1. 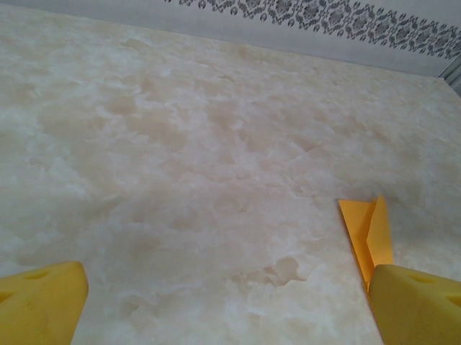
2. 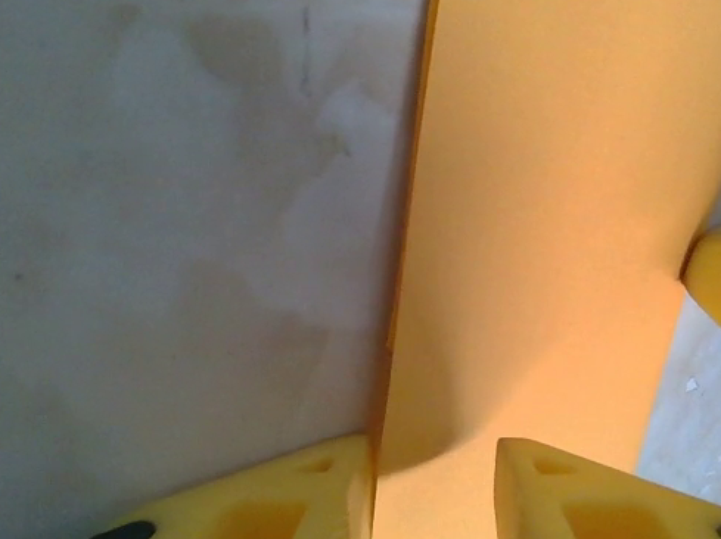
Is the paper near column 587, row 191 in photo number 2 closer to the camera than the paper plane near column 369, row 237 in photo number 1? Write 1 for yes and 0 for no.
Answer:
1
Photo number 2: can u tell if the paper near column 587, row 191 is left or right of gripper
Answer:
right
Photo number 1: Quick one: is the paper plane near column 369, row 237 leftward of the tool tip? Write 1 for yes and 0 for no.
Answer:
0
